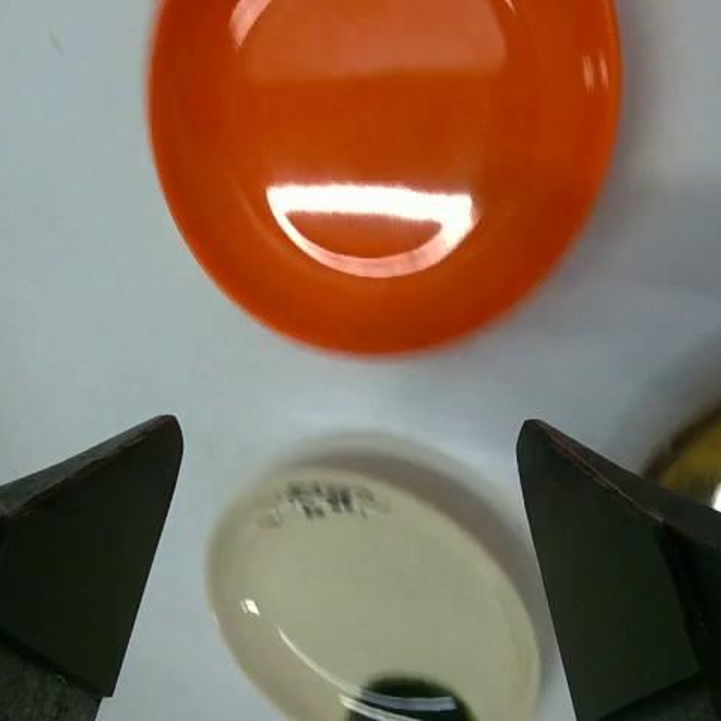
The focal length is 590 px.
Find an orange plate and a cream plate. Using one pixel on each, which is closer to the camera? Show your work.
Orange plate: pixel (386, 165), depth ≈ 19.4 cm
Cream plate: pixel (379, 601), depth ≈ 25.7 cm
Depths: 19.4 < 25.7
Answer: orange plate
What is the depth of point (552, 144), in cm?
17.2
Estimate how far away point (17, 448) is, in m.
0.32
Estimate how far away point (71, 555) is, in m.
0.10
